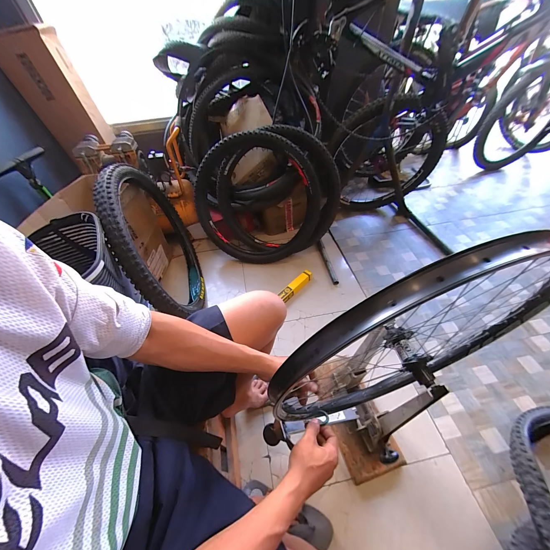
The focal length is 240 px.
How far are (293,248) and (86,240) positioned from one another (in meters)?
0.960

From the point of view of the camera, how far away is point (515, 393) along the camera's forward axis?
2.949 feet

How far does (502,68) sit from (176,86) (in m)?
1.845

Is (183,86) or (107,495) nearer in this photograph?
(107,495)

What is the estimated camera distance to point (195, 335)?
0.416 meters

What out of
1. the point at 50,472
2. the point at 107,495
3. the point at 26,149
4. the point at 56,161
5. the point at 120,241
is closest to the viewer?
the point at 50,472

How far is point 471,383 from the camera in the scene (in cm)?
92.7

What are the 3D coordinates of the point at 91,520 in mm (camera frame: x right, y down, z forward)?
(-186, 249, 240)

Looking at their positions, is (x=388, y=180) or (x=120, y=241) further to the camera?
(x=388, y=180)

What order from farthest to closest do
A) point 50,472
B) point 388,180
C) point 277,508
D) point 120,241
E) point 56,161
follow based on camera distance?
point 388,180, point 56,161, point 120,241, point 277,508, point 50,472

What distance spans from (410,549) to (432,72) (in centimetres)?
144.9

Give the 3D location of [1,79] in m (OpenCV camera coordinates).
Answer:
(-1.173, -0.838, 1.031)

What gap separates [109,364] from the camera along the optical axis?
1.449 ft

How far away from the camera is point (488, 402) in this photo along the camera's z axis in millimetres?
886

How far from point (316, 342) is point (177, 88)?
1.501m

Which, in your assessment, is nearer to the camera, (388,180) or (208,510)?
(208,510)

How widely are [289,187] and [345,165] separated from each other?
0.490 m

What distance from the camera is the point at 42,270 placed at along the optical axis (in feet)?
0.790

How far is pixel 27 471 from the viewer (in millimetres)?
202

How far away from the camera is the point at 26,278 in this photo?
0.211 m

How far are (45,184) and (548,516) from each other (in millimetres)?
2017

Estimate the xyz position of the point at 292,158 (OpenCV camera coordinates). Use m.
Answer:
(0.084, -0.541, 1.116)

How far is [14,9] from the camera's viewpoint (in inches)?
37.90
